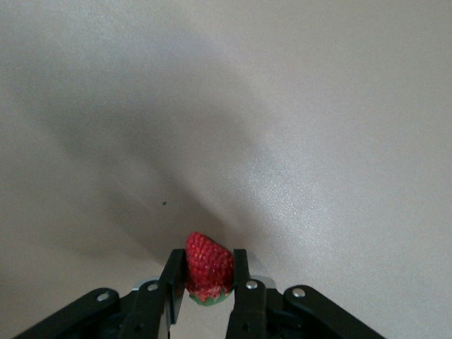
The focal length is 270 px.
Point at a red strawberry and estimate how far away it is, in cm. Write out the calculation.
Pixel: (209, 280)
Edge pixels: (209, 238), (209, 305)
Apparent span = 305 - 238 = 67 px
Physical span ≈ 3.4 cm
Depth = focal length * physical span / apparent span = 270 * 3.4 / 67 = 13.7 cm
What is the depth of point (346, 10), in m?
0.151
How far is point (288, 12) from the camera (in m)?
0.151
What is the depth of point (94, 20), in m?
0.149
